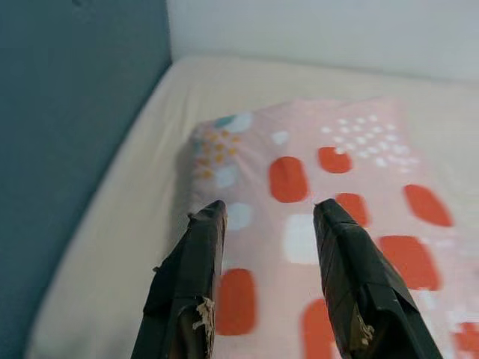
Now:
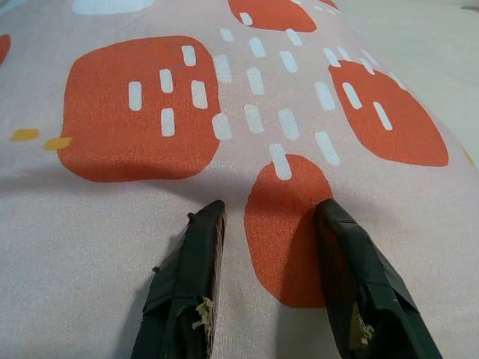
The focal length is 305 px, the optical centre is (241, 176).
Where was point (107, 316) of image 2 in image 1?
out of view
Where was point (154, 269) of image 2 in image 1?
on the gripper
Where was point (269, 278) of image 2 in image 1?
out of view
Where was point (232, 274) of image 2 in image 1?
out of view
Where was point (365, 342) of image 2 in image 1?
on the gripper
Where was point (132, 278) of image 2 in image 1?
out of view
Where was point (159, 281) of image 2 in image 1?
on the gripper
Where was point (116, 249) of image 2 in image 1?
out of view
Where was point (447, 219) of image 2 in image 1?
out of view
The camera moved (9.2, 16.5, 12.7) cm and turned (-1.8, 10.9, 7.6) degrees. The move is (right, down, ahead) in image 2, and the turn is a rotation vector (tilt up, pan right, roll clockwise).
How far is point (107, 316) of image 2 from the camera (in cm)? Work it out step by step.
In image 1: out of view, so can't triangulate
Estimated depth ≈ 8.5 cm
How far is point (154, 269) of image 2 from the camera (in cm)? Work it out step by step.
In image 1: it moves with the camera, so can't triangulate
Estimated depth ≈ 9.0 cm
